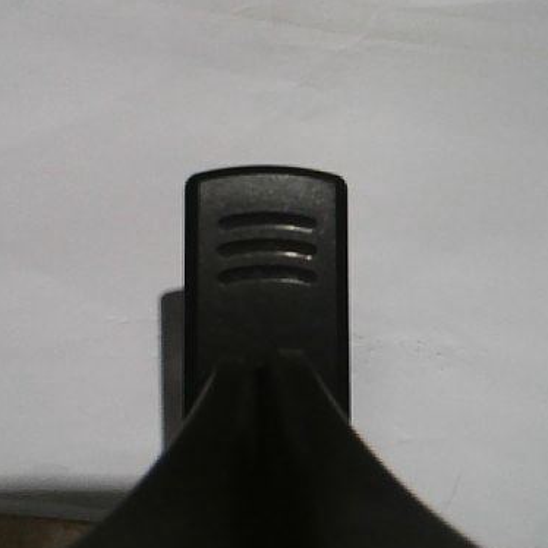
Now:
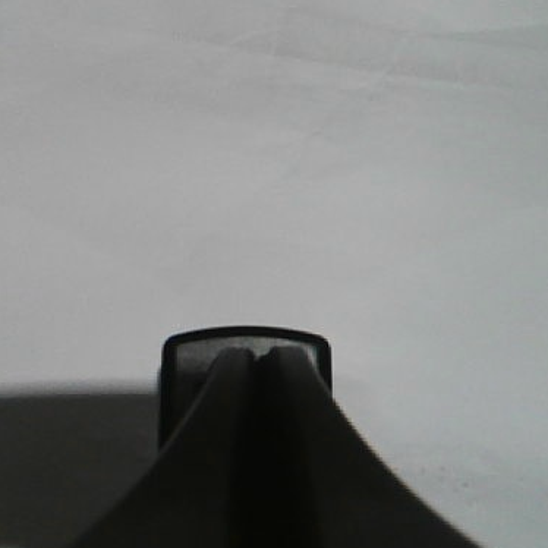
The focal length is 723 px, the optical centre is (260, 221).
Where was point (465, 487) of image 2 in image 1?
[437, 359]
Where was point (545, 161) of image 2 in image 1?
[498, 105]
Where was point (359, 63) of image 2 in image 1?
[340, 28]
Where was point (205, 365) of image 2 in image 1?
[228, 200]
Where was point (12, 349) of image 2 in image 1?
[44, 254]
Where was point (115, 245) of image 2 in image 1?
[133, 170]
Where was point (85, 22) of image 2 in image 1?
out of view
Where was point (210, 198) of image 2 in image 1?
[215, 133]
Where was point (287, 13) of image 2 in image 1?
out of view
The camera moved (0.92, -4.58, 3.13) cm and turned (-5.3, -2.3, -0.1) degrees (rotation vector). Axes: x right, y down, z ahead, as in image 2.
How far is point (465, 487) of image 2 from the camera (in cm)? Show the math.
In image 1: (437, 359)
Lens distortion: small
Without the rotation = (437, 359) rotated by (5.3, 2.3, 0.1) degrees = (465, 292)
Parallax in y = 292 − 487 = -195 px
Pixels from centre = 292 − 221 = 71 px
Depth = (focal length × move down − pixels from centre × move ahead) ÷ parallax = (723 × (-4.58) − 71 × 3.13) ÷ (-195) = (-3311.34 − 222.23) ÷ (-195) = -3533.57 ÷ (-195) = 18.1 cm
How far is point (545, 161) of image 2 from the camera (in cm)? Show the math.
In image 1: (498, 105)
Lens distortion: small
Without the rotation = (498, 105) rotated by (5.3, 2.3, 0.1) degrees = (536, 33)
Parallax in y = 33 − 161 = -128 px
Pixels from centre = 33 − 221 = -188 px
Depth = (focal length × move down − pixels from centre × move ahead) ÷ parallax = (723 × (-4.58) − (-188) × 3.13) ÷ (-128) = (-3311.34 − (-588.44)) ÷ (-128) = -2722.9 ÷ (-128) = 21.3 cm
